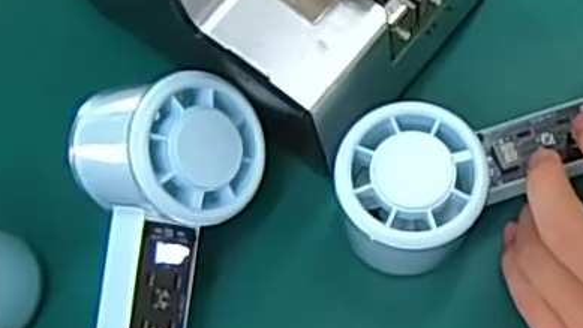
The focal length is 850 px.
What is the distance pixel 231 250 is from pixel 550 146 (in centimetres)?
14.4

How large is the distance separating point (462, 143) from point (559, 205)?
0.047m

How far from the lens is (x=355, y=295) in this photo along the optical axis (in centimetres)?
36.7

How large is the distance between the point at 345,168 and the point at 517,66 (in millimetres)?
118

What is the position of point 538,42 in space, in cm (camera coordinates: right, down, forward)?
(11.5, -5.7, 39.2)

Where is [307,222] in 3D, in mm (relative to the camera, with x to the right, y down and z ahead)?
(8, 25, 375)

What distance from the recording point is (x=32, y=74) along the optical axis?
0.436 m

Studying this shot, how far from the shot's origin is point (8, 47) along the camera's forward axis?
438 millimetres

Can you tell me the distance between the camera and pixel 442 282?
0.363 meters

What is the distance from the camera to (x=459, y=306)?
35.8 centimetres

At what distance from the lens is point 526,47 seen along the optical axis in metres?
0.392

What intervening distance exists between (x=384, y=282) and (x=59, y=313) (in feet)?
0.486

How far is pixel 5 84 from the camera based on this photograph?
0.436m

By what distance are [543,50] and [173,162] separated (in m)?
0.180

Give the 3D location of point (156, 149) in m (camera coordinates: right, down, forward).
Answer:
(-0.048, -0.005, 0.330)

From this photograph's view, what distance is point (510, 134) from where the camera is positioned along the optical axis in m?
0.340

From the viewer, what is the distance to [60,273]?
41.1cm
